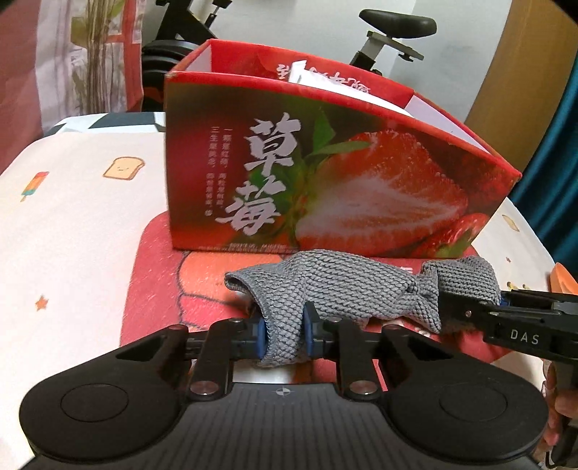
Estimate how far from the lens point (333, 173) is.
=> It's about 160 millimeters away.
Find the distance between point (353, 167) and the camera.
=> It's roughly 158 millimeters from the lens.
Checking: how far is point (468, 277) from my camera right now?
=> It's 174 millimeters away.
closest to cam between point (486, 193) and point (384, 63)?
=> Point (486, 193) is nearer.
